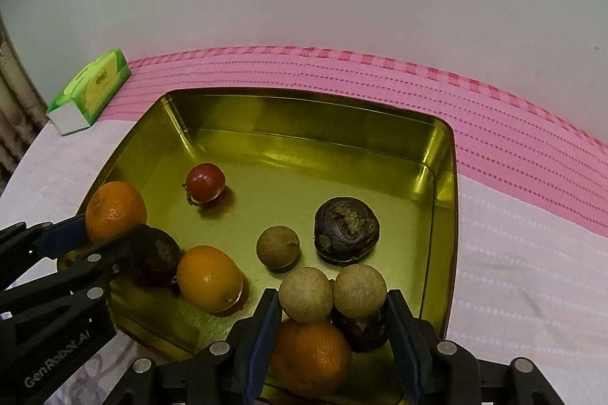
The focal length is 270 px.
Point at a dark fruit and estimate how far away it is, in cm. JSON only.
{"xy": [346, 228], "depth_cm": 14.8}
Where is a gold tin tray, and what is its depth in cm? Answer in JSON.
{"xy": [290, 151], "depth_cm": 20.6}
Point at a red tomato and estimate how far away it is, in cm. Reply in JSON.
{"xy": [204, 185], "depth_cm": 17.2}
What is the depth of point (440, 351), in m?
0.07
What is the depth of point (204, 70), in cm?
27.9
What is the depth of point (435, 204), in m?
0.17
